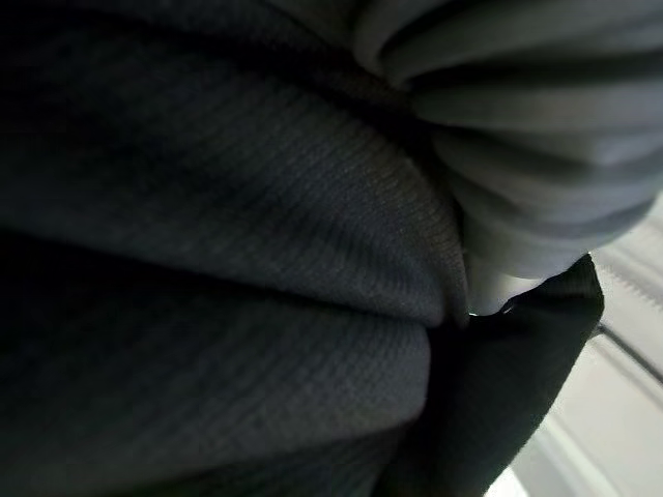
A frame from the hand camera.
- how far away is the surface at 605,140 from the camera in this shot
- 6.0 cm
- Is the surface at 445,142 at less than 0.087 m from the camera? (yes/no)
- Yes
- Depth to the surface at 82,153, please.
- 5.1 cm
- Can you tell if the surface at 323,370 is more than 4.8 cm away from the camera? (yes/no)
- Yes
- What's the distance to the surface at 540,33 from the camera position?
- 5.1 cm
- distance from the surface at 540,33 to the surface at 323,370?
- 6.9 cm
